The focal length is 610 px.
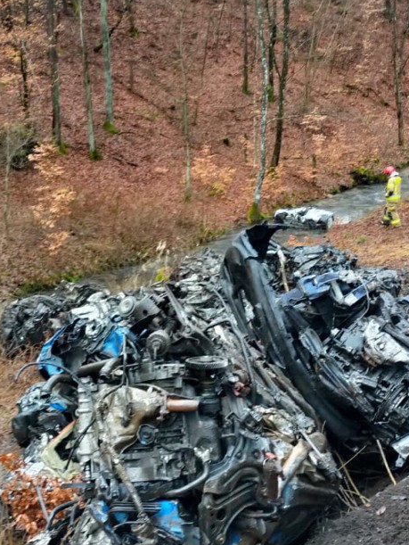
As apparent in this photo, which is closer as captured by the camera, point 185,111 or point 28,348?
point 28,348

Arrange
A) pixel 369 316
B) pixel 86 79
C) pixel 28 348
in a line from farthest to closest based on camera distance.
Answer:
pixel 86 79, pixel 28 348, pixel 369 316

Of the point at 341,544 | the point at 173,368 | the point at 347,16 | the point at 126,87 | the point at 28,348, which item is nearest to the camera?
the point at 341,544

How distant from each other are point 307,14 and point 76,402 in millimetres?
28336

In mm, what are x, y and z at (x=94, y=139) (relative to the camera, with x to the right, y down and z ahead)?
(-3402, -4062, 18584)

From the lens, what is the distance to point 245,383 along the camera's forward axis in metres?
4.97

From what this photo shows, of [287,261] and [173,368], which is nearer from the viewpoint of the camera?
[173,368]

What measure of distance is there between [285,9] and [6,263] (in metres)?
11.2

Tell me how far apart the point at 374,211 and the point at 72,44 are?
46.0ft

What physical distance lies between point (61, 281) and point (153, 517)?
9.69 meters

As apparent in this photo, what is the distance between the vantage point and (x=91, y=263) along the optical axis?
1432 centimetres

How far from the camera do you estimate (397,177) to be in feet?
47.1

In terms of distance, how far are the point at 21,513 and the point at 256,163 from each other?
16.6 metres

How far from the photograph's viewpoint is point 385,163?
74.1ft

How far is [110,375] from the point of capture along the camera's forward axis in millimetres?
5445

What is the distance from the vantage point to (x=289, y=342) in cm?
553

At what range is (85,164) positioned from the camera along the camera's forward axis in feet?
59.5

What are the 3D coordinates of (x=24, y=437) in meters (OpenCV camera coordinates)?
(-2.14, 1.96, 7.00)

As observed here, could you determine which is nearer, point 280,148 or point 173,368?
point 173,368

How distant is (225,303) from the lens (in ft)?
20.2

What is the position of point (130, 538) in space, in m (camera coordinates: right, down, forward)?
(-0.52, 1.86, 4.16)

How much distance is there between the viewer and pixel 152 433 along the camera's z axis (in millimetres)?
4724

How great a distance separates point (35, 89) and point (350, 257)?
49.8 ft
